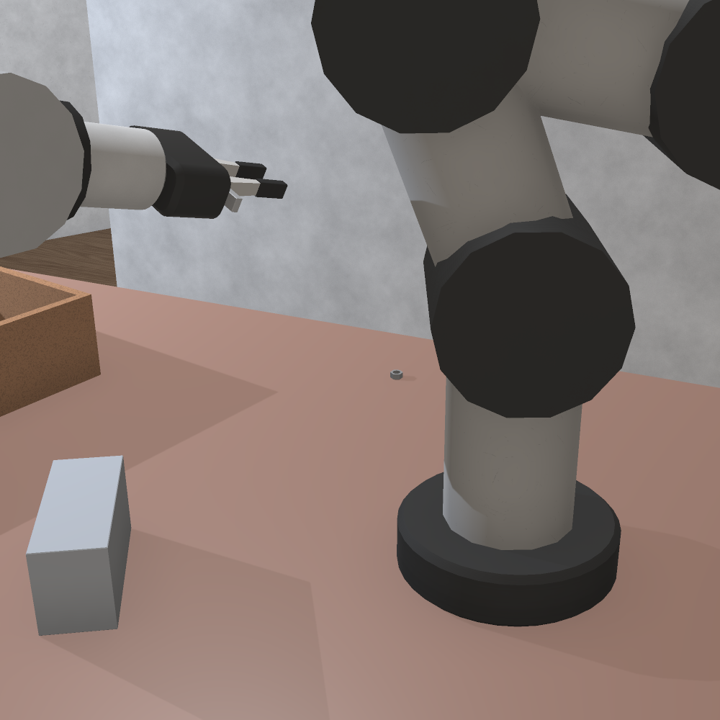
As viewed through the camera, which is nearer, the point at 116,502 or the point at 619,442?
the point at 116,502

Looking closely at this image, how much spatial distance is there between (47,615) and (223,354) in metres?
0.406

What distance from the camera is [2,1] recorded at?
3.479 meters

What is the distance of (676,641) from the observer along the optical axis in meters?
0.581

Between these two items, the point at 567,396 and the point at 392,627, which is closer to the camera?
the point at 567,396

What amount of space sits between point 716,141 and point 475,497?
230 mm

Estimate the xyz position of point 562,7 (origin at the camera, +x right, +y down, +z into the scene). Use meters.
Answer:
(0.096, -0.167, 0.498)

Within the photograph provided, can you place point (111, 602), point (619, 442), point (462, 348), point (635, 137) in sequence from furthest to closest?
point (635, 137)
point (619, 442)
point (111, 602)
point (462, 348)

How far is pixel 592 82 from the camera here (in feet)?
1.684

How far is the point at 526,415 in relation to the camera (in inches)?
21.66

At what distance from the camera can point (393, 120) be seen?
1.610 feet

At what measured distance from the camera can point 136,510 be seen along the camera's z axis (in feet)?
2.339

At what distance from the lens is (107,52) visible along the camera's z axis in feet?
4.738

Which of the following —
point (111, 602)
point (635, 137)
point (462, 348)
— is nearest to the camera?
point (462, 348)

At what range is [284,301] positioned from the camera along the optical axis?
146.6 cm

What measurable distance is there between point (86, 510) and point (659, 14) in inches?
16.14

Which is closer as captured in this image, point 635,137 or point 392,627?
point 392,627

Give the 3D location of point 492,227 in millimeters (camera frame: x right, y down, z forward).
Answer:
(67, -67, 527)

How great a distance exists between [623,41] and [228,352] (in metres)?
0.543

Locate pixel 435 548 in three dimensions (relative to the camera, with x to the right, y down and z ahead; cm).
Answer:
(4.3, 10.9, 60.5)

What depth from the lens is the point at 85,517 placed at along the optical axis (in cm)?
60.3

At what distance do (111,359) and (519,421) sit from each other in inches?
19.48

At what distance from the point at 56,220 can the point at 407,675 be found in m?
0.343
